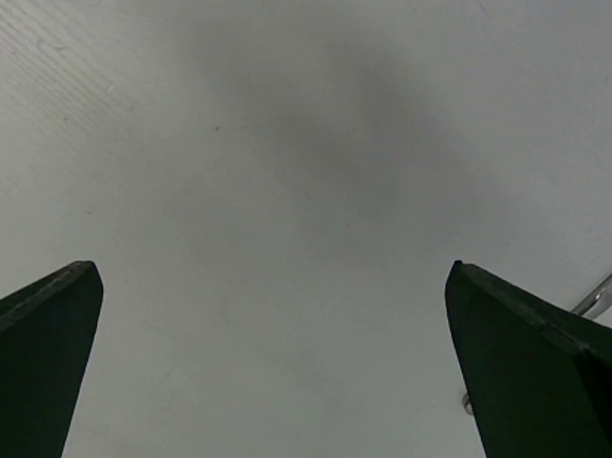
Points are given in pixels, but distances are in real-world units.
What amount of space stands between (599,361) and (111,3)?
0.20 metres

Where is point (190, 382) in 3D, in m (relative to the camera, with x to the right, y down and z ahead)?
(-0.060, 0.079, 0.304)

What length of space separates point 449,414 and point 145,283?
0.613 feet

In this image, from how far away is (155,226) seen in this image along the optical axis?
0.855ft

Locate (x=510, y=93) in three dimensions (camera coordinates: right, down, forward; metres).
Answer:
(0.089, -0.059, 0.256)

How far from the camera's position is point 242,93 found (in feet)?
0.78

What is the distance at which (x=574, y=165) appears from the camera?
0.908ft

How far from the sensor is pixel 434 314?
12.01 inches

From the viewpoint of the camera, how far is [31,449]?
108 millimetres

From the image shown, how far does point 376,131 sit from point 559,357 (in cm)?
17.5

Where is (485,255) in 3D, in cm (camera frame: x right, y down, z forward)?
(8.8, 1.3, 29.3)

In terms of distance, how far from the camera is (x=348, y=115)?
25.0cm

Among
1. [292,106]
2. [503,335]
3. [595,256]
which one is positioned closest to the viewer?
[503,335]

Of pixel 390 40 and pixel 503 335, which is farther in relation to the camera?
pixel 390 40

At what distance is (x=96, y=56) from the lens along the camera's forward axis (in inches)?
8.78

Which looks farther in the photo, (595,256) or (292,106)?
(595,256)

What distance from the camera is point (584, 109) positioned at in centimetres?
26.4

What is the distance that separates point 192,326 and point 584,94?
0.693ft

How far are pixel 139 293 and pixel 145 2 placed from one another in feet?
0.44

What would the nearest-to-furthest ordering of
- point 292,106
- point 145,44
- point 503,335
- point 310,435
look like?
point 503,335
point 145,44
point 292,106
point 310,435

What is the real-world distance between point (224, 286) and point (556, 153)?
0.17 m

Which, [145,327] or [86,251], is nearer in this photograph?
[86,251]

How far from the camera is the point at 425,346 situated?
1.030ft
